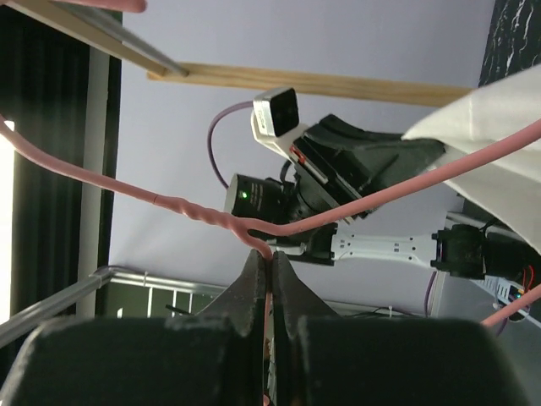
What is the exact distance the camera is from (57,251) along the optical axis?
242.0cm

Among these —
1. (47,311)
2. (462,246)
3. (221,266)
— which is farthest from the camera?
(221,266)

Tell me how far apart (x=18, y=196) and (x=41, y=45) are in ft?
3.31

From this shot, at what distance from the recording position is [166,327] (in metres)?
0.03

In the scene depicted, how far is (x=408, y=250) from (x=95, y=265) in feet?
8.81

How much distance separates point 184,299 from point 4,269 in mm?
1482

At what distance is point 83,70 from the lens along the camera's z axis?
2.35 meters

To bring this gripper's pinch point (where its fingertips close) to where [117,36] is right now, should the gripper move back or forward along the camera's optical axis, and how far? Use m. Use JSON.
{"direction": "forward", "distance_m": 0.099}

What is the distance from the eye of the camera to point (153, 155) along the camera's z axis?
92.9 cm

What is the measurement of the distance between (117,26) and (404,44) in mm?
788

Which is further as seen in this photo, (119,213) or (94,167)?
(94,167)

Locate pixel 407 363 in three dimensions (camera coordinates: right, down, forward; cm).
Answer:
(1.3, 1.5, 3.1)

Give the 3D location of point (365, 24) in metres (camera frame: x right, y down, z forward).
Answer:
(0.232, -0.461, 0.829)

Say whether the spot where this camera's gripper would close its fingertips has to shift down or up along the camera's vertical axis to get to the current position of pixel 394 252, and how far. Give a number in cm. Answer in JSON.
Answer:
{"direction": "down", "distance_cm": 6.0}

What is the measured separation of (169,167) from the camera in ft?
3.05

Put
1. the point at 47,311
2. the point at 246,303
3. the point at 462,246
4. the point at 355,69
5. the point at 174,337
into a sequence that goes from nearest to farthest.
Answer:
the point at 174,337
the point at 246,303
the point at 462,246
the point at 47,311
the point at 355,69

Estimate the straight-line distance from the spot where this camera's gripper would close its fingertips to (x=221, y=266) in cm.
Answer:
82.8

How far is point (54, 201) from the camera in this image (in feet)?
7.74

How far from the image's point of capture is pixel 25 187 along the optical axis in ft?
6.81

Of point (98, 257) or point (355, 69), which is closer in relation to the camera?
point (355, 69)

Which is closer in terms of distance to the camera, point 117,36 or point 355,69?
point 117,36

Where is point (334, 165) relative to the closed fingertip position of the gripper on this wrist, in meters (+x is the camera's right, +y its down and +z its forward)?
(0.056, -0.057, 0.150)

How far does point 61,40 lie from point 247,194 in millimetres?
2617

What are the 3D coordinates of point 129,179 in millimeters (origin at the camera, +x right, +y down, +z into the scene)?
(-413, -77, 943)

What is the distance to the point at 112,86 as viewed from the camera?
241.8 centimetres

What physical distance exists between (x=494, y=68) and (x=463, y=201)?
0.31m

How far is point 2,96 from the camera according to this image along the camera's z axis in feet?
6.44
